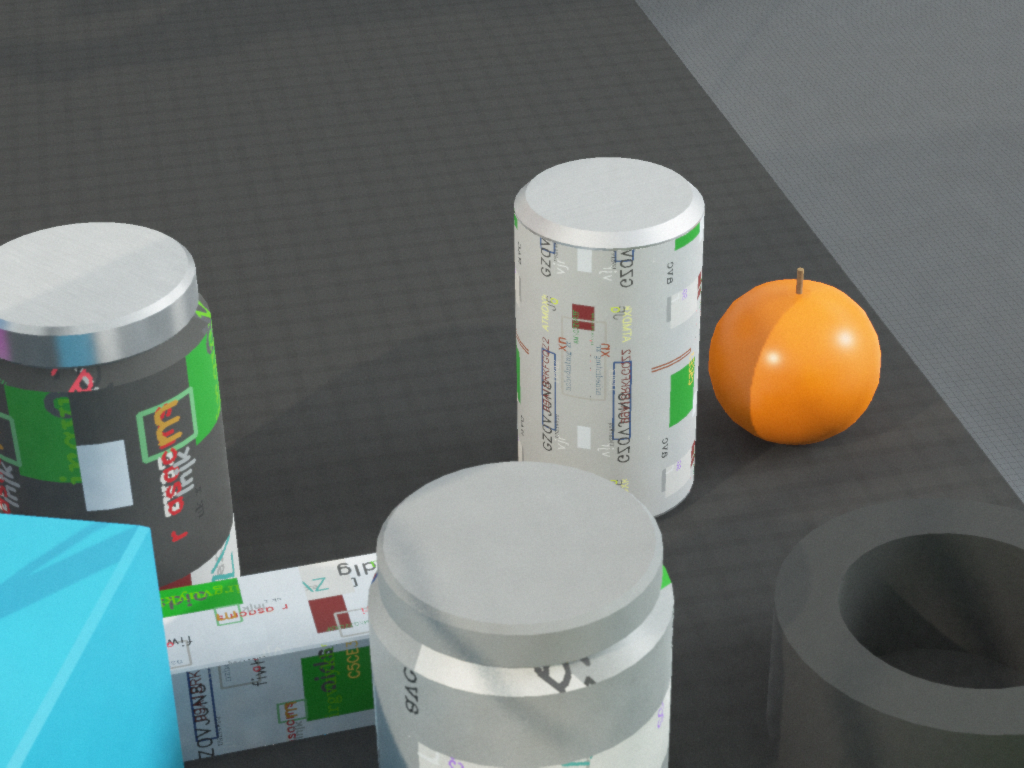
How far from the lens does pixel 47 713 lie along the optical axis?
444 millimetres

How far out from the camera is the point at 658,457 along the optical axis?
696mm

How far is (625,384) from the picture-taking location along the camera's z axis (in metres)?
0.674

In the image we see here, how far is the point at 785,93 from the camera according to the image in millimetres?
3265

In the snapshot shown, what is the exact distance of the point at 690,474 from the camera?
0.719 metres

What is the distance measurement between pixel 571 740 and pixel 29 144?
59.0 cm

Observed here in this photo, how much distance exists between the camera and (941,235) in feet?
9.259

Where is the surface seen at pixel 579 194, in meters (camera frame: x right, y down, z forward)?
(0.023, -0.066, 0.671)

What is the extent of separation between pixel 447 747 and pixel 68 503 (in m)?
0.157

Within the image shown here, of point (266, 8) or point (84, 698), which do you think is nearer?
point (84, 698)

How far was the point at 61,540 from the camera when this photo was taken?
0.498 m

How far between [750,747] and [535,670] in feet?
0.406

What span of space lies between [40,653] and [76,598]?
21mm

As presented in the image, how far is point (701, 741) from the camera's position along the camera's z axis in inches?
24.18

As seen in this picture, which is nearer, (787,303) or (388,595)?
(388,595)

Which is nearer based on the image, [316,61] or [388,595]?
[388,595]

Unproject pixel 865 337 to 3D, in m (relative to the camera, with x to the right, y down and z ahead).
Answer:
(0.133, -0.017, 0.730)
